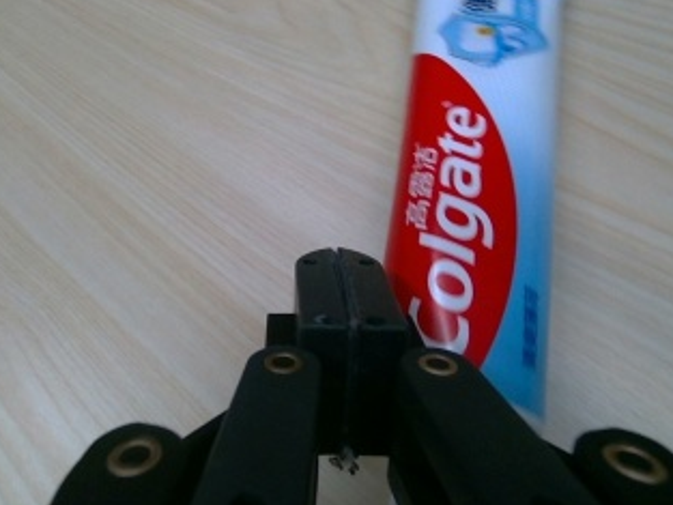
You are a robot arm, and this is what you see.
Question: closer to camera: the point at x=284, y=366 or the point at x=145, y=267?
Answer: point at x=284, y=366

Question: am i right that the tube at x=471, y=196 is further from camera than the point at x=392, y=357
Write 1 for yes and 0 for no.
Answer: 1

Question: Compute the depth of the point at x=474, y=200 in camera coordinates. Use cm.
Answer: 12.5

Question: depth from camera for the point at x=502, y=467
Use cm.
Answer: 5.2

